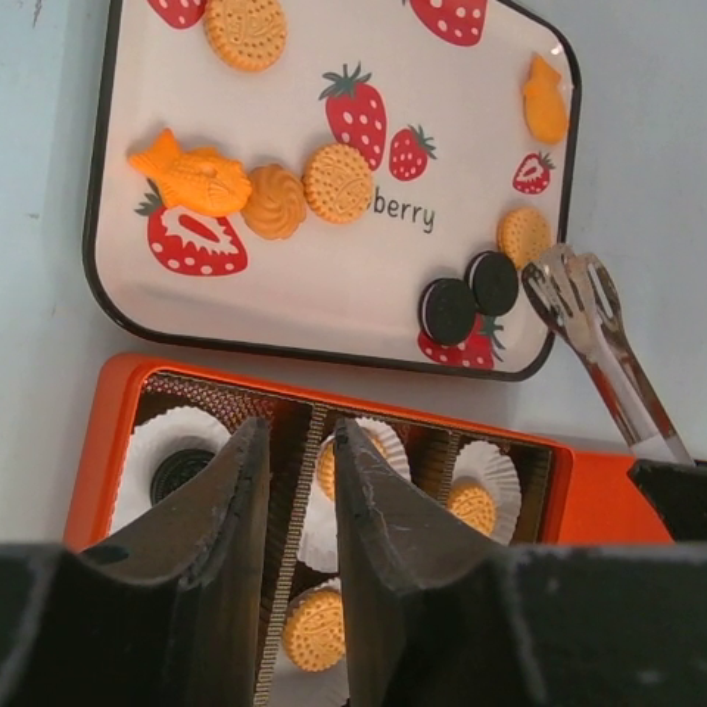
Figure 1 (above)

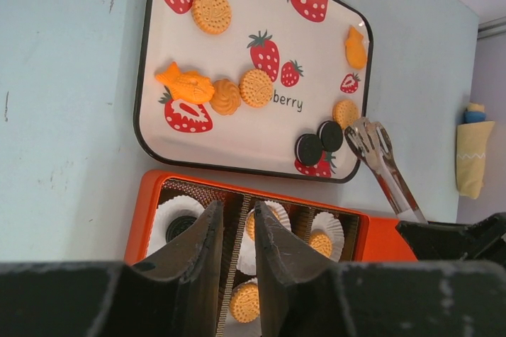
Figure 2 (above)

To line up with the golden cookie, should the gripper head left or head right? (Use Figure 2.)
right
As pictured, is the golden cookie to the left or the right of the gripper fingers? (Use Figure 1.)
right
